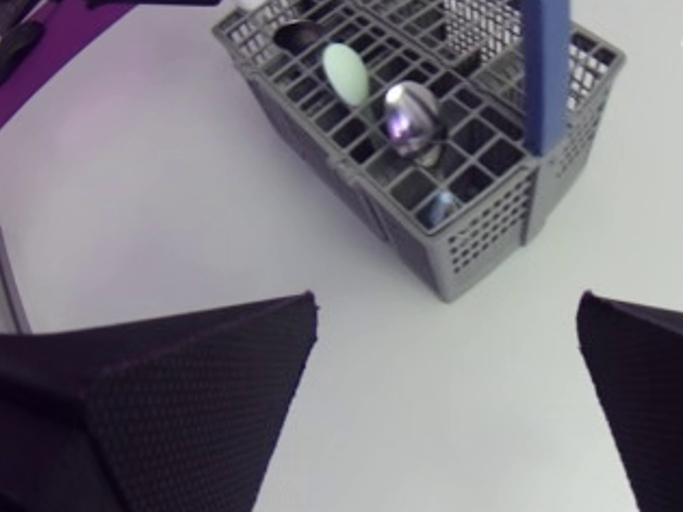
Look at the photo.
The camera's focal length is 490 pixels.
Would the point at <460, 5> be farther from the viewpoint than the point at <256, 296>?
no
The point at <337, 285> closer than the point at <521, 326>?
no
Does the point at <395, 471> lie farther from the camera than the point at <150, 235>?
no
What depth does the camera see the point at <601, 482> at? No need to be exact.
about 25 centimetres
